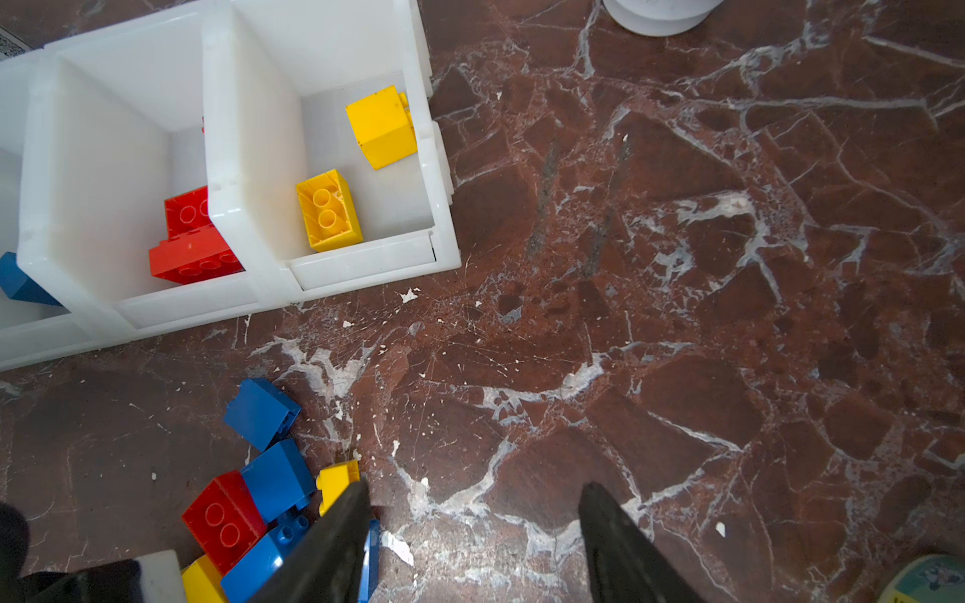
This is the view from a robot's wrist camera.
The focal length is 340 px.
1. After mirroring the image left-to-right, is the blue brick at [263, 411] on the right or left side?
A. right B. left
A
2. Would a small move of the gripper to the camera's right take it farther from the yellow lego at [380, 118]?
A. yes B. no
A
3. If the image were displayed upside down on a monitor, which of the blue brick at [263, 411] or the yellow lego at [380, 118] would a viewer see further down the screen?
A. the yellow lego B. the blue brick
A
